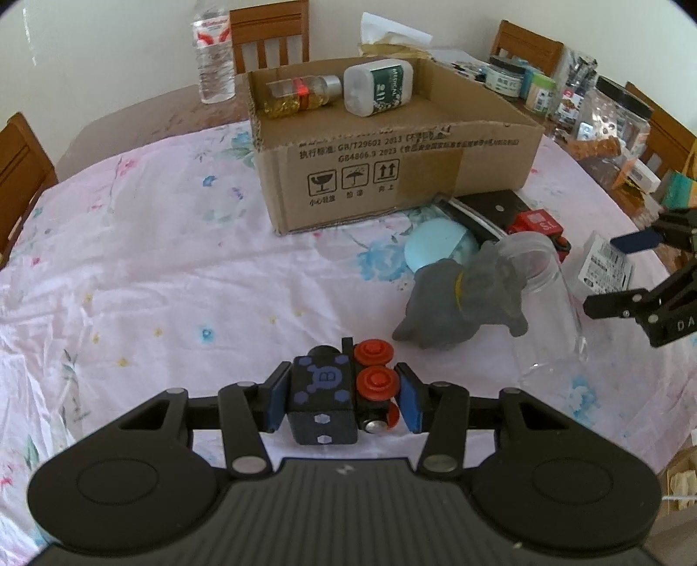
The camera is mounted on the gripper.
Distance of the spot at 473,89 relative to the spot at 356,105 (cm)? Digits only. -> 14.1
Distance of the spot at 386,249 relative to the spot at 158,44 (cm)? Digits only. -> 127.2
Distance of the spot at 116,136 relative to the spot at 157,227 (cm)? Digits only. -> 32.8
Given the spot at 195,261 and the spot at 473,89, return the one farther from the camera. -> spot at 473,89
